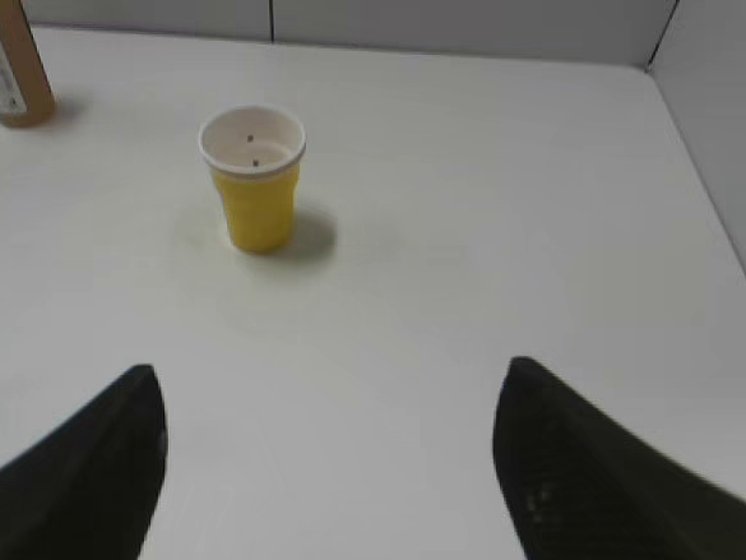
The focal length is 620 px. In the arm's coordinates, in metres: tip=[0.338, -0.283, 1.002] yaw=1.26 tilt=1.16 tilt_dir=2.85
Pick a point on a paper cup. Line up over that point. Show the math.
Paper cup: at (254, 193)
Where the gripper would land: below the image
Offset right in the image ≈ -0.053 m
Offset up in the image ≈ 0.256 m
Image right, in the arm's axes = (cos(yaw), sin(yaw)) = (cos(1.26), sin(1.26)) = (0.306, 0.952)
Image up, in the arm's axes = (-sin(yaw), cos(yaw)) = (-0.952, 0.306)
Move = offset right · image right + offset up · image up = -0.053 · (0.306, 0.952) + 0.256 · (-0.952, 0.306) = (-0.260, 0.028) m
Goal = tip + move = (0.338, -0.283) + (-0.260, 0.028) = (0.078, -0.255) m
Length of the move = √((-0.260)² + 0.028²) = 0.262 m
Lined up already (within 0.02 m)? 0.262 ≥ 0.02, so no
